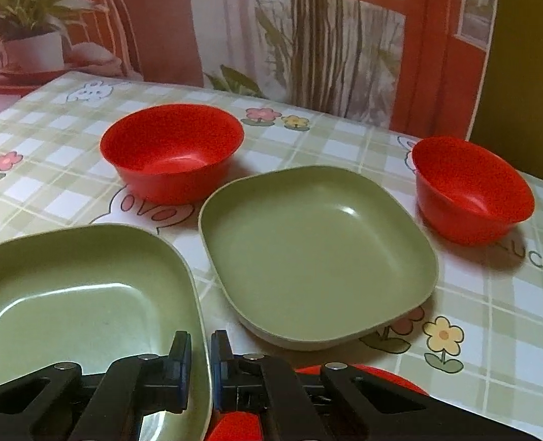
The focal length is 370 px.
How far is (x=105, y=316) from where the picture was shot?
17.6cm

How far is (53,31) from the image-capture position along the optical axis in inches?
20.59

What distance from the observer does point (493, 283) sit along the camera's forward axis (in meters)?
0.266

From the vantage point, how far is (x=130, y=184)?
0.279 meters

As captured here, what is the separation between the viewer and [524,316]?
0.798 ft

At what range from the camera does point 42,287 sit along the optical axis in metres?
0.178

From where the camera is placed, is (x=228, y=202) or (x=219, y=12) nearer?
(x=228, y=202)

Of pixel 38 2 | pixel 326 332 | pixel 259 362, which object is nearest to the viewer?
pixel 259 362

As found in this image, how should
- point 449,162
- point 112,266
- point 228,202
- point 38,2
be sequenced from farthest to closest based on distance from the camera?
point 38,2 > point 449,162 > point 228,202 > point 112,266

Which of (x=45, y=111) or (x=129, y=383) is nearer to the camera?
(x=129, y=383)

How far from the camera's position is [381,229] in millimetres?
281

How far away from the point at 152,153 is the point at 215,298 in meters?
0.165

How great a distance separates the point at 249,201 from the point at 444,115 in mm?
313

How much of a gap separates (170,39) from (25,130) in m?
0.250

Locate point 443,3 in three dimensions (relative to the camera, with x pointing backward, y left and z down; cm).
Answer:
(-35.7, -20.9, -24.9)

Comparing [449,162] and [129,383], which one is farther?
[449,162]

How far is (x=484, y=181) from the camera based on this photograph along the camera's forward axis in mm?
323

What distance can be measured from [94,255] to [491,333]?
0.264 m

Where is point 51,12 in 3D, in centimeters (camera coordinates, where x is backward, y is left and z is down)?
(-49.3, 34.6, -36.3)

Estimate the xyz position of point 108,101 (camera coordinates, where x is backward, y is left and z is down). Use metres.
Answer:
(-0.463, 0.212, -0.164)

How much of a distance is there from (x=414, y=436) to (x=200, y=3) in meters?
0.534

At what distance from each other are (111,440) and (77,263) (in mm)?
154

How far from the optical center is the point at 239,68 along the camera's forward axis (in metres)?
0.522
